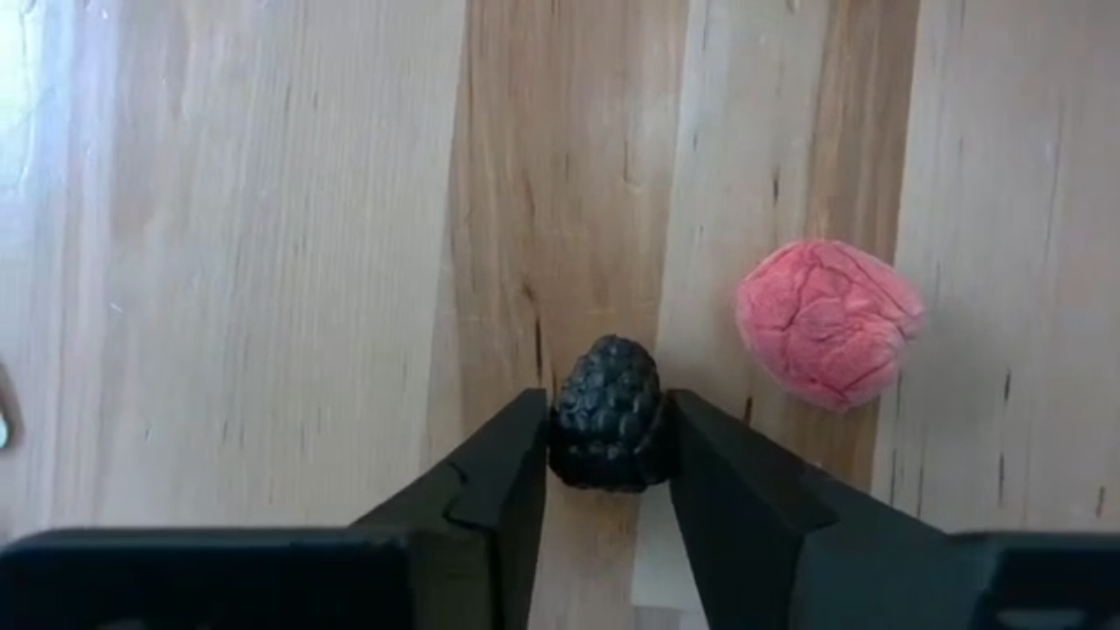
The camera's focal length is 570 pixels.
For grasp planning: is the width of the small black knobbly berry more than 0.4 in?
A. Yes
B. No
A. Yes
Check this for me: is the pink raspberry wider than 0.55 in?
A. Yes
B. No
A. Yes
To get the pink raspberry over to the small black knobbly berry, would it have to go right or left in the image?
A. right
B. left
B. left
